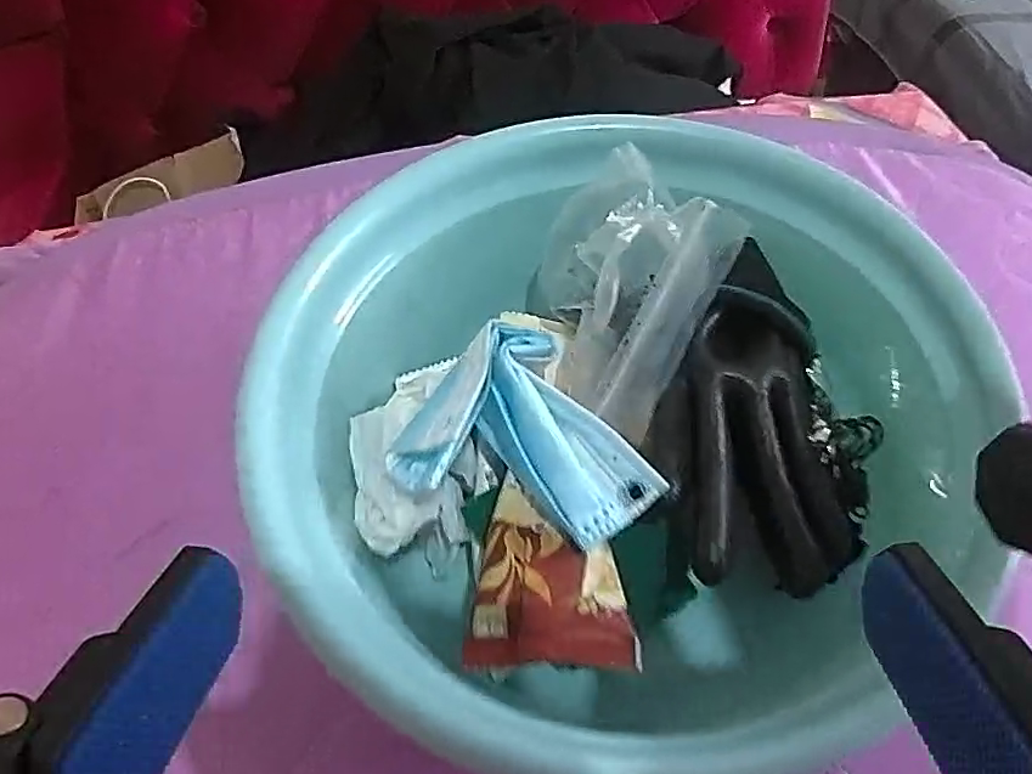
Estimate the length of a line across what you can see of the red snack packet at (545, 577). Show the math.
True size ≈ 4.5 cm
Endpoints: (477, 577), (618, 577)
Size in the image = 618 − 477 = 141 px
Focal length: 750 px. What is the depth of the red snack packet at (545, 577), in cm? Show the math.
Depth = focal length × true size ÷ size in the image = 750 × 4.5 ÷ 141 = 23.9 cm
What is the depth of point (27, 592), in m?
0.261
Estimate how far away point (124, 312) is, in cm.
36.0
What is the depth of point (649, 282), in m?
0.255
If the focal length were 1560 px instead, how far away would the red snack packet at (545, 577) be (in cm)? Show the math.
Depth = focal length × true size ÷ size in the image = 1560 × 4.5 ÷ 141 = 49.8 cm
